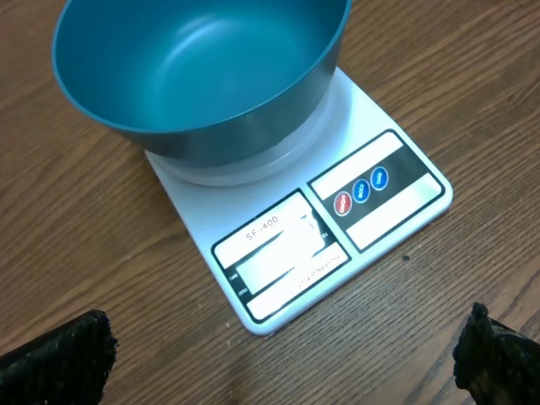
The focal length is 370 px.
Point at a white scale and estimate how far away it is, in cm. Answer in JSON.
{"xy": [295, 214], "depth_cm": 22.9}
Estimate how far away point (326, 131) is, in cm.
24.7
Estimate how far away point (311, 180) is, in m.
0.235
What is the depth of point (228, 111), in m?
0.248
